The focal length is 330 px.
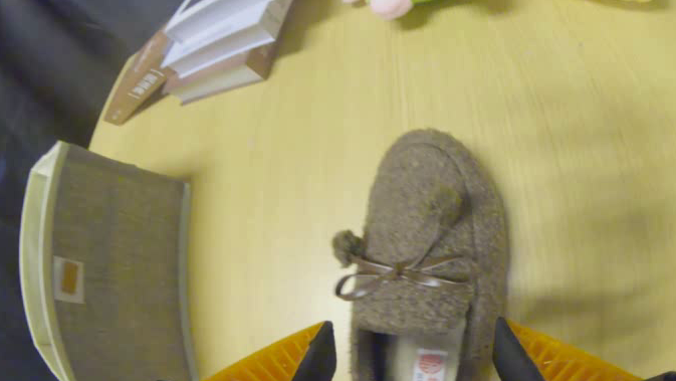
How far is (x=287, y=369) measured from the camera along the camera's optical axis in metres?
0.10

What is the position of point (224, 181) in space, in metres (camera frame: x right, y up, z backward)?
(-0.129, 0.012, -0.357)

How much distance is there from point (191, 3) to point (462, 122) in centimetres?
40.7

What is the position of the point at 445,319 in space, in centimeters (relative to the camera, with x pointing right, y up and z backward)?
(4.8, -7.0, -14.0)

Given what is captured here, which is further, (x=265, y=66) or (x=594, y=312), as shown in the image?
(x=265, y=66)

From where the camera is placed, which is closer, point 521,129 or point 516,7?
point 521,129

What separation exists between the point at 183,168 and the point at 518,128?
391 mm

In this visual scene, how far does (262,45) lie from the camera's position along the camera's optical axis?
1.208 feet

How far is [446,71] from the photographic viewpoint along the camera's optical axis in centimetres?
27.5

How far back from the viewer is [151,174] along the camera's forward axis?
33.4cm

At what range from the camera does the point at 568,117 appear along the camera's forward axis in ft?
0.69

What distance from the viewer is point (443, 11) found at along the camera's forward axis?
0.31m

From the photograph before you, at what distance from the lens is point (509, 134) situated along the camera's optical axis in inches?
9.02

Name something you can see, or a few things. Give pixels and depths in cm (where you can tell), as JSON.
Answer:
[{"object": "storage box", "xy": [106, 266]}, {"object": "round wooden table", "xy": [619, 161], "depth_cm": 18.2}, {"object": "shoe", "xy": [423, 281], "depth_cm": 15.1}]

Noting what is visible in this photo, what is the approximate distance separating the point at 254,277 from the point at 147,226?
0.469ft

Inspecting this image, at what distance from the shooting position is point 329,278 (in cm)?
26.1

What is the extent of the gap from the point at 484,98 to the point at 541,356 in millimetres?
233
